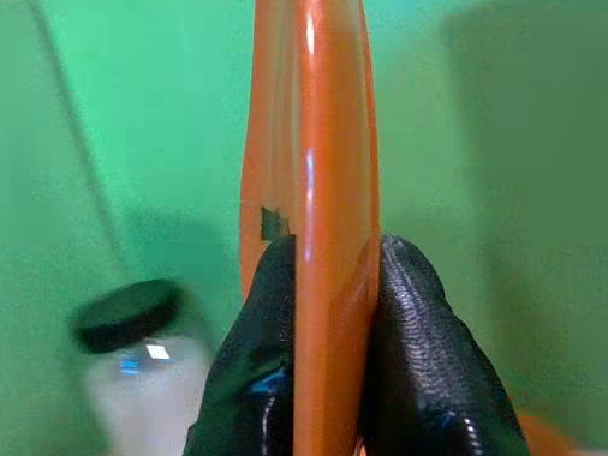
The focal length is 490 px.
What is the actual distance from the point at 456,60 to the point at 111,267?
1.282ft

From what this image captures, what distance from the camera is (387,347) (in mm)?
66

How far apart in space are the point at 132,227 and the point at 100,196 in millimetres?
47

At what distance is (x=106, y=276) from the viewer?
50.3 cm

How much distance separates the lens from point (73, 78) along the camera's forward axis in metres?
0.480

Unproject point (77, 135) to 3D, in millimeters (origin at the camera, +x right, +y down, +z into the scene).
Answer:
(-235, -96, 494)

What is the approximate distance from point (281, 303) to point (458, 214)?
290 mm

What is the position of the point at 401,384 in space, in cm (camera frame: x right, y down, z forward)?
(1.2, 2.0, 6.2)

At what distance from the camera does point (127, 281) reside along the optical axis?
1.710 ft

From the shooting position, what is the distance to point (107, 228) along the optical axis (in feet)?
1.670

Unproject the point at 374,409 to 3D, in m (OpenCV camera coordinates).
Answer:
(0.010, 0.026, 0.069)

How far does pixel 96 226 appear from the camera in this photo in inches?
19.71

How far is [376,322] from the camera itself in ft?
0.232

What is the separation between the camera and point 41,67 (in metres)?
0.468

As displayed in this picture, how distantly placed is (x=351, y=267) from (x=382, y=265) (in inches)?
0.53

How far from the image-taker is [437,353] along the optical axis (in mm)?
63
